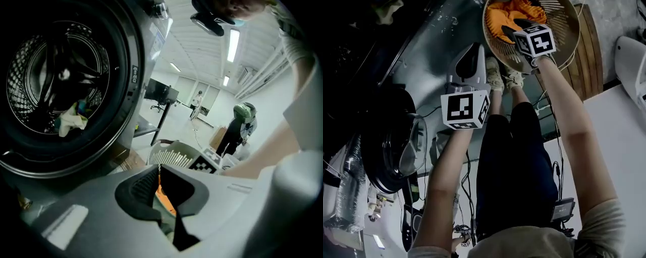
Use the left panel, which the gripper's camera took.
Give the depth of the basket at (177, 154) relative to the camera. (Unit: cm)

~41.1 cm.

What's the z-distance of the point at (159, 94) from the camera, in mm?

~590 mm.

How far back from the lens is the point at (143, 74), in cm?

~22.6 cm.

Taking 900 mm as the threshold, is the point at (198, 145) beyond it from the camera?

Yes.

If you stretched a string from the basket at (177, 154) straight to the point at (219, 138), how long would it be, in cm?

~204.7 cm.

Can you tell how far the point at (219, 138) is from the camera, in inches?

~69.5 in.

